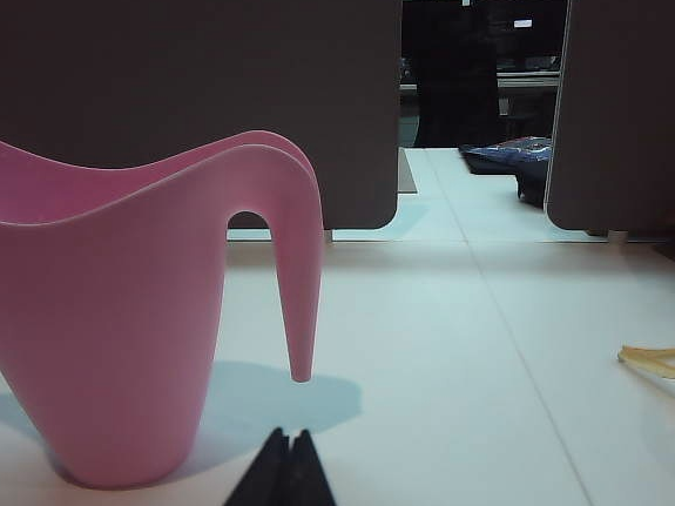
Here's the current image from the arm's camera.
From where the picture was taken, the yellow strip at x=666, y=361 is about 463mm away.
Relative to the camera, the surface at x=133, y=148 sits at a depth of 712mm.
The z-distance from the camera to the surface at x=54, y=22 is 654mm.
